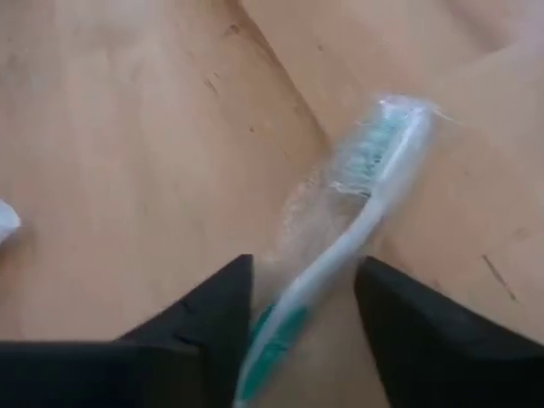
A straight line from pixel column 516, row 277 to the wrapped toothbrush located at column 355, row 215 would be 4.9 centimeters long.
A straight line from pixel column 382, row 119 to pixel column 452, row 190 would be 3.6 centimeters long.
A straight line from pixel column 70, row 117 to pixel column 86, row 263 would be 7.5 centimeters long.
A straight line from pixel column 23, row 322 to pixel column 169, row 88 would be 10.7 centimeters long.
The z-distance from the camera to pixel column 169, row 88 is 16.4 centimeters.
